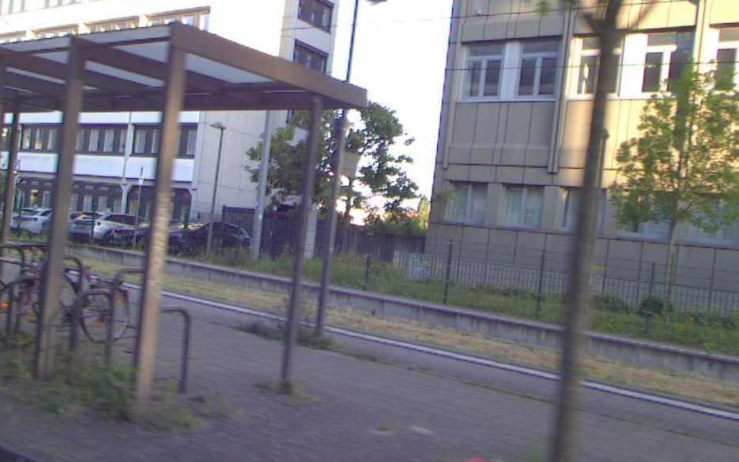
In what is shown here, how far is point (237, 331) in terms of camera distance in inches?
413

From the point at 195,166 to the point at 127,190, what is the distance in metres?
5.97

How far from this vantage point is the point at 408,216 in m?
31.7

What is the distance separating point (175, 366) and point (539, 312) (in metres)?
15.5

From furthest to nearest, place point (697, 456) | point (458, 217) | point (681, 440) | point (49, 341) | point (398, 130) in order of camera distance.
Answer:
1. point (458, 217)
2. point (398, 130)
3. point (681, 440)
4. point (697, 456)
5. point (49, 341)

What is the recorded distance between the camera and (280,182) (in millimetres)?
31456

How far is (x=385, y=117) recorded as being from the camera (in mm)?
31120

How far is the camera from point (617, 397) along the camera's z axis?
9.04 metres

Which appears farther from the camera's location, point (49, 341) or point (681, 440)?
point (681, 440)

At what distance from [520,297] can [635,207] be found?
5.75 m

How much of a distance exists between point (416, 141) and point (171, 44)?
27.6 m

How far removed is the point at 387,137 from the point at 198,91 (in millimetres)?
22610

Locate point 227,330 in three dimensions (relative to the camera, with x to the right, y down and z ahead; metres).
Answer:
(-1.96, 1.30, 10.54)

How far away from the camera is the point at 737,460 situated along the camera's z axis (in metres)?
6.81

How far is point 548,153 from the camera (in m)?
29.3

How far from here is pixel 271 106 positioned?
26.2 ft

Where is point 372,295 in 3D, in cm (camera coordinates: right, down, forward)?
(2, 168, 2141)

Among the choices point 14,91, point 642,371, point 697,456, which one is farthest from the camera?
point 642,371

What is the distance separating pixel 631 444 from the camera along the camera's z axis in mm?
6772

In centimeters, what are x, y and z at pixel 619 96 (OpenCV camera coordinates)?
(127, -66, 422)

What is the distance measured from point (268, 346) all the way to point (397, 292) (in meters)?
14.1

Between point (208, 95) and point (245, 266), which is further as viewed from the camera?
point (245, 266)

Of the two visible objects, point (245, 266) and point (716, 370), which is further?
point (245, 266)
